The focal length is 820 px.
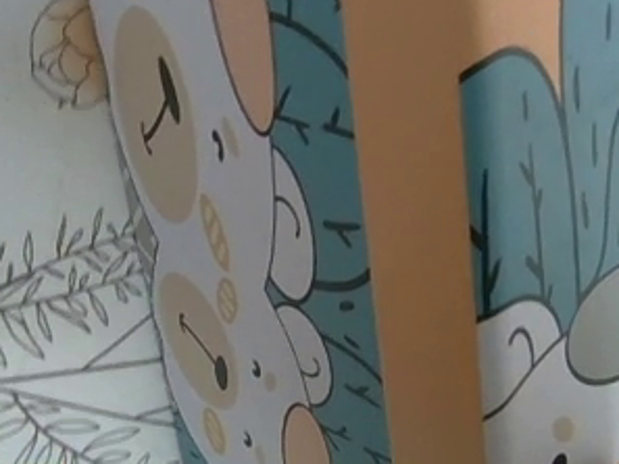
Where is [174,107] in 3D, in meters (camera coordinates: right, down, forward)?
(-0.017, -0.016, 0.103)

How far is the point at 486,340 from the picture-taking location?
72mm

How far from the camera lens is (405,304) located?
79 millimetres

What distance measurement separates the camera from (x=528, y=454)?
0.078 m

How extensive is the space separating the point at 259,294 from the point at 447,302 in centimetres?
3.3

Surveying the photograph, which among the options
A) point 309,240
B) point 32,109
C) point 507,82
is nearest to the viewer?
point 507,82

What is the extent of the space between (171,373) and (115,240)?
24 mm

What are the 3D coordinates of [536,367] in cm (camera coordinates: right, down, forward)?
(2.1, 1.2, 7.5)

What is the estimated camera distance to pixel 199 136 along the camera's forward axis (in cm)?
10.0

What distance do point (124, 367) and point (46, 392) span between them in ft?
0.042

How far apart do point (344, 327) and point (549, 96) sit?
0.111ft

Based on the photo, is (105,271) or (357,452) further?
(105,271)

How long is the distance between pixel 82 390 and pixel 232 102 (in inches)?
2.41

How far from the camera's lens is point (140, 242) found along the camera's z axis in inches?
5.16

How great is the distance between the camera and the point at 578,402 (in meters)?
0.082

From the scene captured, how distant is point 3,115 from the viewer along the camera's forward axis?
0.372 ft

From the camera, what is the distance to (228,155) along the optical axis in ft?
0.316

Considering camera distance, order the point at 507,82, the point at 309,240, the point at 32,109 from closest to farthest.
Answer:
the point at 507,82 < the point at 309,240 < the point at 32,109

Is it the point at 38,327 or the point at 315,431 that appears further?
the point at 38,327

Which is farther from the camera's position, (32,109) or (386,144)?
(32,109)

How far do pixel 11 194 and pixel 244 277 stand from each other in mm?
38

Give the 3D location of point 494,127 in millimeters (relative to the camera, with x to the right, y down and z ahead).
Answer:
(15, -8, 65)

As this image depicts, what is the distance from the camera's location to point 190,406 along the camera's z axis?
0.435 feet
